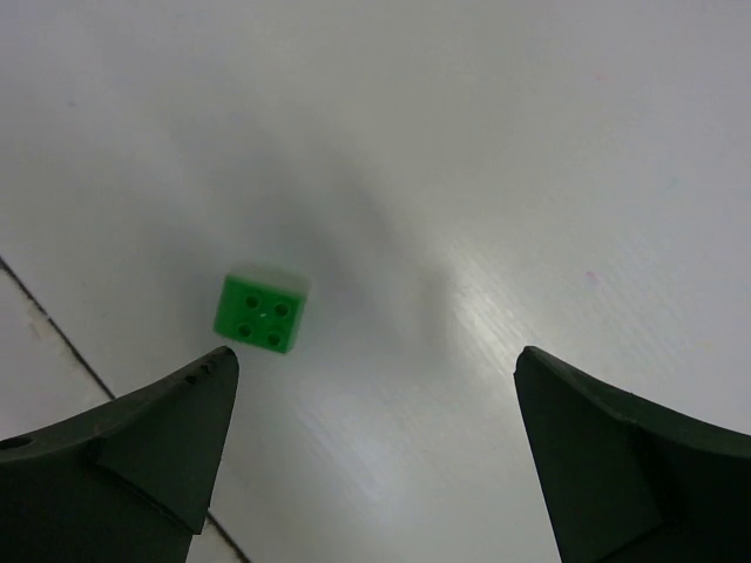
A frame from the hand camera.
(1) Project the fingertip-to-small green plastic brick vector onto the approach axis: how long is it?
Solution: 7.5 cm
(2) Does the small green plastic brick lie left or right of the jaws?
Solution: left
